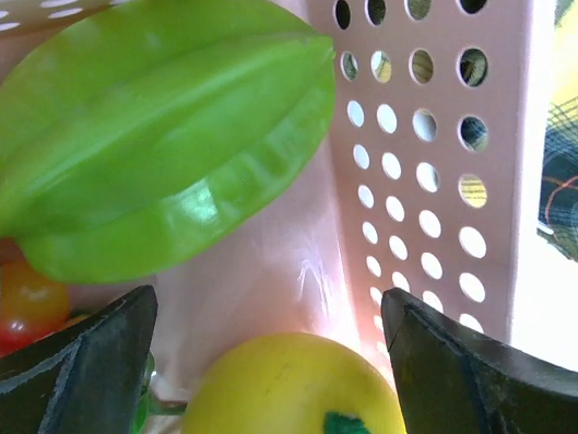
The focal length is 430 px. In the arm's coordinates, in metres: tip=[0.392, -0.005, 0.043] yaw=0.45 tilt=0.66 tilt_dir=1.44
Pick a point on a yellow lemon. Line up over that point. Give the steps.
Yellow lemon: at (294, 423)
Spot straight below the gripper: (247, 275)
Gap right in the picture ≈ -0.007 m (as if seen from straight overhead; perspective puts the point's pixel right of the landing spot)
Gap up in the picture ≈ -0.021 m
Picture right, in the arm's axes = (cos(yaw), sin(yaw)) = (cos(0.45), sin(0.45)) = (0.900, 0.435)
Picture up, in the arm's axes = (-sin(yaw), cos(yaw)) = (-0.435, 0.900)
Move = gap right × picture right + gap up × picture up = -0.007 × (0.900, 0.435) + (-0.021) × (-0.435, 0.900) = (0.003, -0.022) m
Goal = tip + move = (0.392, -0.005) + (0.003, -0.022) = (0.395, -0.027) m
Distance to move = √(0.003² + (-0.022)²) = 0.022 m
Lined up to begin with (within 0.02 m)? 0.022 ≥ 0.02, so no
